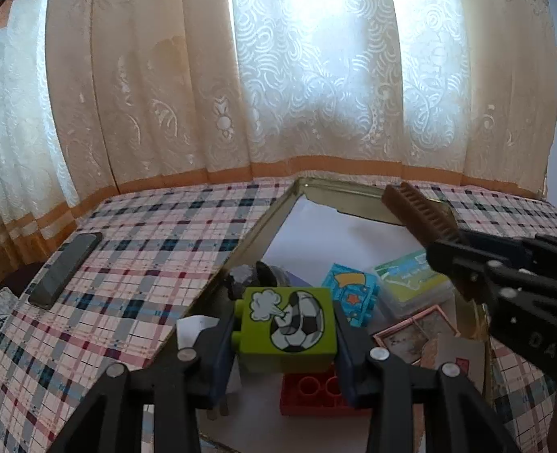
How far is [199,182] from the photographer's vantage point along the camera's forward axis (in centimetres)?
45.6

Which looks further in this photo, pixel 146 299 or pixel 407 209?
pixel 146 299

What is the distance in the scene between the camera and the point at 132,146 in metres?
0.411

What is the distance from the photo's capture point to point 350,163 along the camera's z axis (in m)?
0.428

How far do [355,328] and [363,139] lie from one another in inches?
14.97

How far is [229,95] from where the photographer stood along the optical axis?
0.353 metres

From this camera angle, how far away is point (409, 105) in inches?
13.61

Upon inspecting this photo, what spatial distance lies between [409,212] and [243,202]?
0.276 m

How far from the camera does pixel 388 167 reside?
0.418m

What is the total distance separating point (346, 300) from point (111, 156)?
1.707ft

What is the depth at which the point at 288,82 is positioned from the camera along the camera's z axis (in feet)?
1.183

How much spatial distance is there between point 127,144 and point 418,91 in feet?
1.792

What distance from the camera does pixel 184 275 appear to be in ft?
0.820

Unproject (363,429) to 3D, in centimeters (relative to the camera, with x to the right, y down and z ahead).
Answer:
(5.2, 12.4, 10.6)

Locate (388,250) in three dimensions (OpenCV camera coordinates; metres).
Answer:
(0.120, 0.025, 0.250)

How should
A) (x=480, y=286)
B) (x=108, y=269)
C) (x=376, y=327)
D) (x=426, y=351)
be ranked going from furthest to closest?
(x=108, y=269) → (x=376, y=327) → (x=426, y=351) → (x=480, y=286)

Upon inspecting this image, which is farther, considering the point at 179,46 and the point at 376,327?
the point at 179,46

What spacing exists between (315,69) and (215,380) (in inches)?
17.23

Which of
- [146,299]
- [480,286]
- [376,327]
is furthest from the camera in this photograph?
[146,299]

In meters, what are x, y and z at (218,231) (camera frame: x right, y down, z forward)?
(-0.078, 0.006, 0.318)

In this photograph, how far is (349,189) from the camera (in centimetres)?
29.6

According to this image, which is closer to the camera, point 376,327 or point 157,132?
point 376,327

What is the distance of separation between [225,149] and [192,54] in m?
0.183
